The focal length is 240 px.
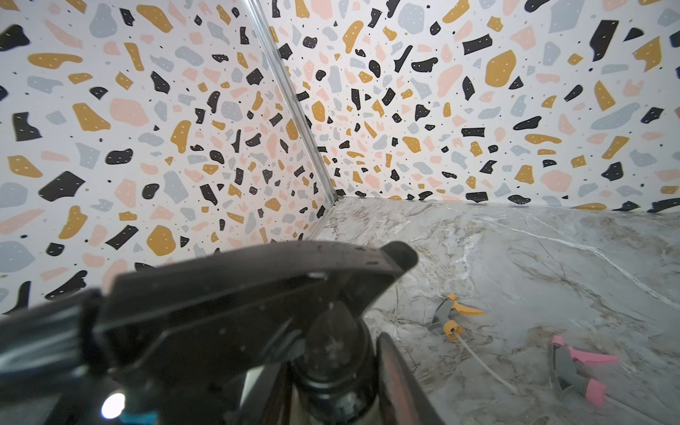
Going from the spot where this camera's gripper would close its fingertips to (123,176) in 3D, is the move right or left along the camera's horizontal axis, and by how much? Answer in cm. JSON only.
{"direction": "left", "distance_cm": 44.1}

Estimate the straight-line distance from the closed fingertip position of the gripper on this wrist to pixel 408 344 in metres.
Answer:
0.463

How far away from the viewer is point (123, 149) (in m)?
0.491

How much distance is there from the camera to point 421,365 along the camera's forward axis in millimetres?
450

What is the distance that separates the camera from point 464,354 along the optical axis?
1.435 feet

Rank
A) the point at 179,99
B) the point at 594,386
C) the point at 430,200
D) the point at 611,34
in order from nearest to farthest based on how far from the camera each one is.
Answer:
the point at 594,386 → the point at 611,34 → the point at 179,99 → the point at 430,200

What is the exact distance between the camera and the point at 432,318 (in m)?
0.505

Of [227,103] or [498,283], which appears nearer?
[498,283]

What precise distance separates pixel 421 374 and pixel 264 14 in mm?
911

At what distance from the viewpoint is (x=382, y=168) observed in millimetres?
814

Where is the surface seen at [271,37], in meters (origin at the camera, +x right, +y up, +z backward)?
(-0.189, 0.480, -0.705)

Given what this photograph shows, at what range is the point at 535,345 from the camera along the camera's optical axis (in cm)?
41.2

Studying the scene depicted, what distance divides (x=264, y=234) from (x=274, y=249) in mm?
733

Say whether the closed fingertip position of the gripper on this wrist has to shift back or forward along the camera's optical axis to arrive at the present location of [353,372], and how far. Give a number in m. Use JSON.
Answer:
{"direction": "back", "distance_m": 0.019}

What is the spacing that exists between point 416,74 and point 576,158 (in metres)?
0.403

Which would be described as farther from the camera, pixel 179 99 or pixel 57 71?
pixel 179 99

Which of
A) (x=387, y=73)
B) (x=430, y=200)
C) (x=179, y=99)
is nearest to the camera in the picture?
(x=179, y=99)

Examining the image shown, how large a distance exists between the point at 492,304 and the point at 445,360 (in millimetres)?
147

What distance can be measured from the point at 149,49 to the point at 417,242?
0.766m

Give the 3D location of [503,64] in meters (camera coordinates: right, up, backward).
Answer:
(0.354, 0.287, -0.500)

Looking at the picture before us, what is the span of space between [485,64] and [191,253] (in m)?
0.800

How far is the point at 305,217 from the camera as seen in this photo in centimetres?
91.6

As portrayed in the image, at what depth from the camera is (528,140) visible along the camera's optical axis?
1.834 feet

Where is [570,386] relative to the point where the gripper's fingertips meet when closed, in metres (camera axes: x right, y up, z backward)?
(0.351, -0.195, -0.261)

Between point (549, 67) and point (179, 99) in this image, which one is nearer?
point (549, 67)

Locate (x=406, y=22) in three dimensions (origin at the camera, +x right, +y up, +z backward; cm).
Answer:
(16.1, 39.6, -53.5)

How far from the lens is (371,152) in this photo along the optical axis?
0.797m
